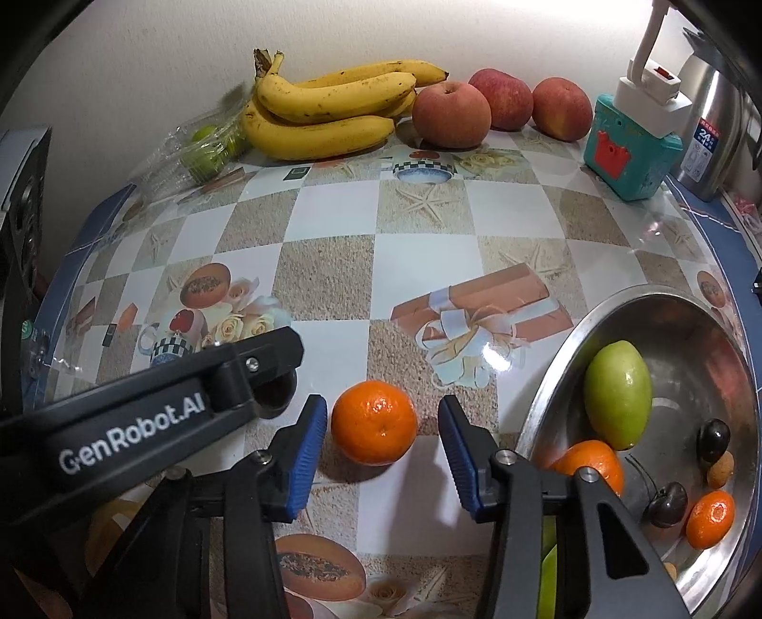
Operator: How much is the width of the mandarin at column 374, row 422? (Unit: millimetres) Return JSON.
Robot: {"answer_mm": 36}
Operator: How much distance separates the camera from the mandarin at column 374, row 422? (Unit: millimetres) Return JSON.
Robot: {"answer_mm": 109}
